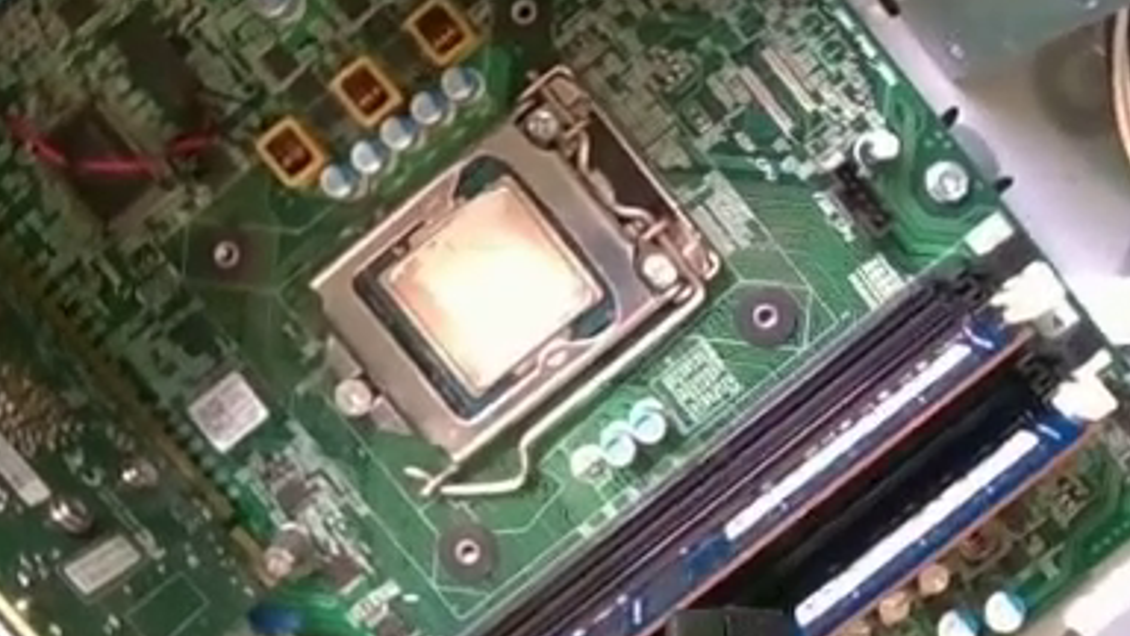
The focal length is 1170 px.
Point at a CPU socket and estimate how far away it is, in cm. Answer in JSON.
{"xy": [542, 263], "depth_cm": 22.2}
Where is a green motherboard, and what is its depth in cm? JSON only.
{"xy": [448, 154], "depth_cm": 22.3}
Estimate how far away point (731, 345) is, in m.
0.228
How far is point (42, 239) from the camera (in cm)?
22.8
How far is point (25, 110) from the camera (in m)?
0.226
